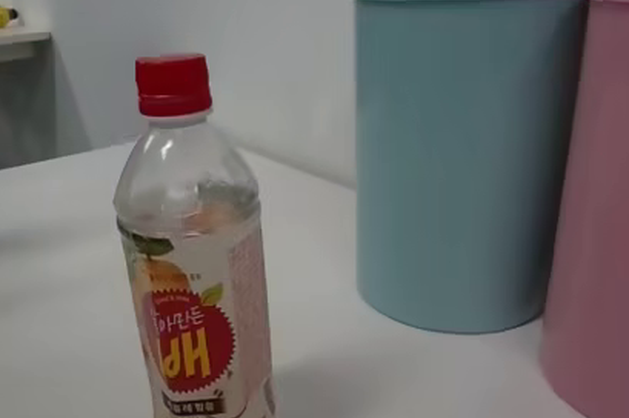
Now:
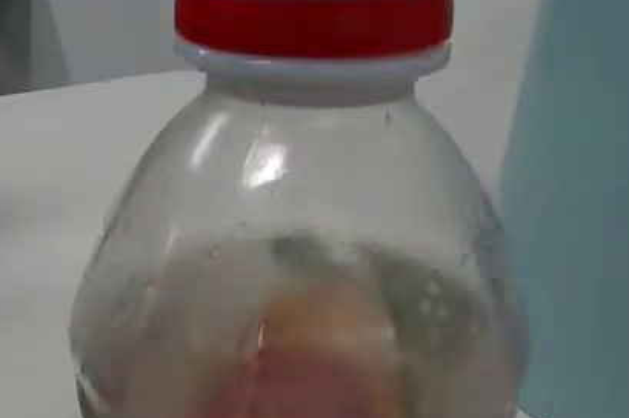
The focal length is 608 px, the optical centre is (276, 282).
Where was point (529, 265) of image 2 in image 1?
[369, 222]
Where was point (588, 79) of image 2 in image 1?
[371, 115]
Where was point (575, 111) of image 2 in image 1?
[371, 132]
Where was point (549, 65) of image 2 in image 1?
[359, 109]
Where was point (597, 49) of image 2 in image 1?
[372, 100]
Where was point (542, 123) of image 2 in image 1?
[361, 141]
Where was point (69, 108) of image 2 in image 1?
[94, 165]
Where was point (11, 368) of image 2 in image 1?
[71, 313]
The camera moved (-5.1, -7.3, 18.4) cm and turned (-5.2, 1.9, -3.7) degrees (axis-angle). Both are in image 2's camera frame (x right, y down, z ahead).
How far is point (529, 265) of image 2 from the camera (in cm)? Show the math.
In image 1: (369, 222)
Lens distortion: small
With the camera's turn undone = (369, 222) rotated by (5.2, -1.9, 3.7) degrees = (355, 172)
Parallax in x = 355 - 529 = -174 px
Pixels from centre = 355 - 276 = 79 px
Depth = (focal length * move right - pixels from centre * move ahead) / parallax = (608 * (-5.1) - 79 * 18.4) / (-174) = (-3100.8 - 1453.6) / (-174) = -4554.4 / (-174) = 26.2 cm
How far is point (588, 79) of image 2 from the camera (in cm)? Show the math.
In image 1: (371, 115)
Lens distortion: small
With the camera's turn undone = (371, 115) rotated by (5.2, -1.9, 3.7) degrees = (366, 61)
Parallax in x = 366 - 588 = -222 px
Pixels from centre = 366 - 276 = 90 px
Depth = (focal length * move right - pixels from centre * move ahead) / parallax = (608 * (-5.1) - 90 * 18.4) / (-222) = (-3100.8 - 1656) / (-222) = -4756.8 / (-222) = 21.4 cm
